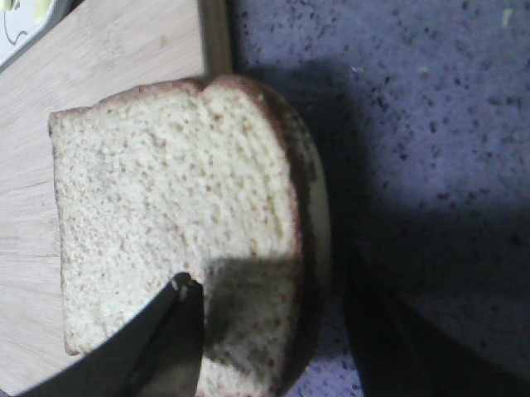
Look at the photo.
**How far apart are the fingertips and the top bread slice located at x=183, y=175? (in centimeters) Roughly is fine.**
5cm.

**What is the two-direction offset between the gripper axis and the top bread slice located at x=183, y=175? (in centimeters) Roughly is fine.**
Left by 3cm, then up by 3cm.

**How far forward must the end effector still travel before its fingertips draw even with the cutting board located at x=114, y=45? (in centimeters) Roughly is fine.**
11cm.

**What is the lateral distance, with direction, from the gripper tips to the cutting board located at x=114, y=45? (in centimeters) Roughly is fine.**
Left by 7cm.

